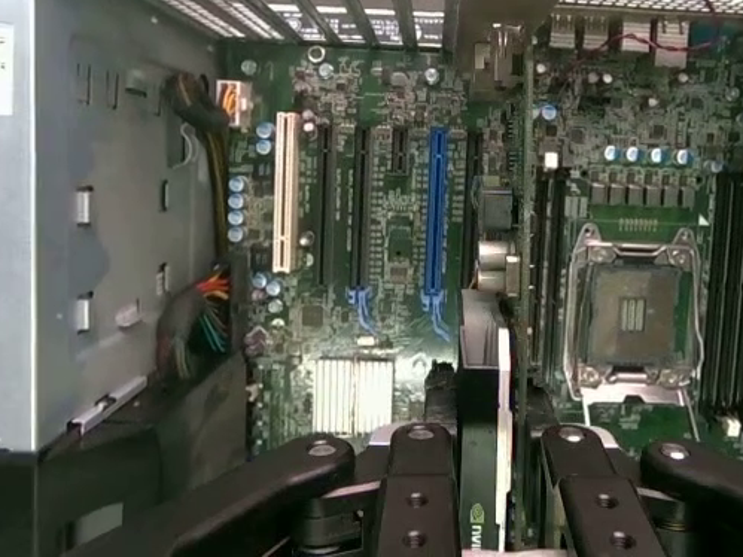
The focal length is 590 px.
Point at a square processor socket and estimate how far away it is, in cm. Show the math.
Location: (632, 326)
Edge pixels: (629, 366), (634, 266)
Span in pixels = √((634 - 629)² + (366 - 266)²) = 100 px
Actual span ≈ 5.8 cm
Distance from the camera = focal length × actual span / span in pixels = 590 × 5.8 / 100 = 34.2 cm
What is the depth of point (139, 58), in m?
0.237
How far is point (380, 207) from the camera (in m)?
0.328
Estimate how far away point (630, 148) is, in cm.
32.3
